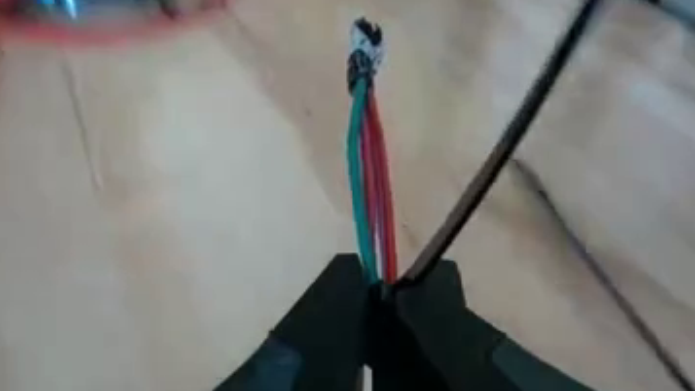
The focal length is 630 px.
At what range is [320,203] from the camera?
0.255m

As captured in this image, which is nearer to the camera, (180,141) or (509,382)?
(509,382)

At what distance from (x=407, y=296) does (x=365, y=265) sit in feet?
0.054

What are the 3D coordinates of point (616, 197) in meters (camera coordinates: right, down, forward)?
(0.115, 0.001, 0.277)

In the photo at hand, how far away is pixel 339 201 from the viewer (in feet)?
0.843

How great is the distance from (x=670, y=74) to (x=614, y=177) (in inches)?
4.75

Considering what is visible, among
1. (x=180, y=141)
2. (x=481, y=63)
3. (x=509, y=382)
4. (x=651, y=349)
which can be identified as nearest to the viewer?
(x=509, y=382)

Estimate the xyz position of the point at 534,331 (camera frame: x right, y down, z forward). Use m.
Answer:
(0.062, 0.045, 0.216)

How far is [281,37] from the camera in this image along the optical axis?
0.360m

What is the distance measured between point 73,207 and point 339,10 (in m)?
0.222

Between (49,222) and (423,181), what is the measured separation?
0.151 meters

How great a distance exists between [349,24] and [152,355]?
25.0cm

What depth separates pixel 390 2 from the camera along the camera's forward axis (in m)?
0.411

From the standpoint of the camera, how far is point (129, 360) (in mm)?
191

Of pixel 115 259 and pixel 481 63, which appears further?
pixel 481 63

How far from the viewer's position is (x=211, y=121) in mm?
291

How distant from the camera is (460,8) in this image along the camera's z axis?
41.2cm

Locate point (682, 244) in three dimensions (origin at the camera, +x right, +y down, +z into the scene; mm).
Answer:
(132, 19, 258)

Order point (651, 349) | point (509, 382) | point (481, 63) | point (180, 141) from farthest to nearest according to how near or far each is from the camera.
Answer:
point (481, 63) > point (180, 141) > point (651, 349) > point (509, 382)

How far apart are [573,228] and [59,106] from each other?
0.771 feet

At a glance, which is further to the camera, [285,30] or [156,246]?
[285,30]

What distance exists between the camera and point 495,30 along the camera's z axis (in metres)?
0.393

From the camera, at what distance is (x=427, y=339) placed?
0.245 feet
